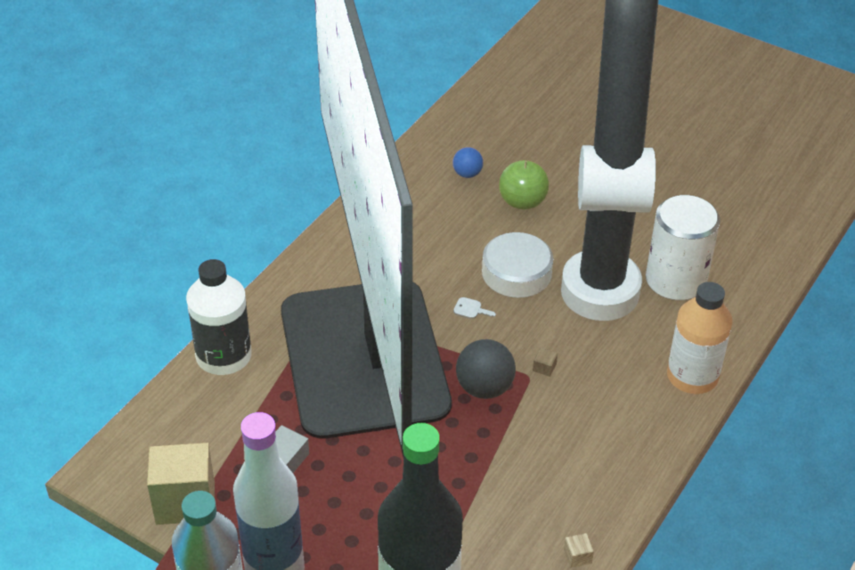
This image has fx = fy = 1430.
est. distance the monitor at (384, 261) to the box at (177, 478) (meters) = 0.3
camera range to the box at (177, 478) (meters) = 1.4
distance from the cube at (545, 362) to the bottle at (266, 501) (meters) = 0.4
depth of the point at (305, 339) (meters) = 1.7
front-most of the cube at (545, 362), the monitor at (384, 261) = monitor
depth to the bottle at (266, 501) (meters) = 1.3
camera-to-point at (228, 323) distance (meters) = 1.6
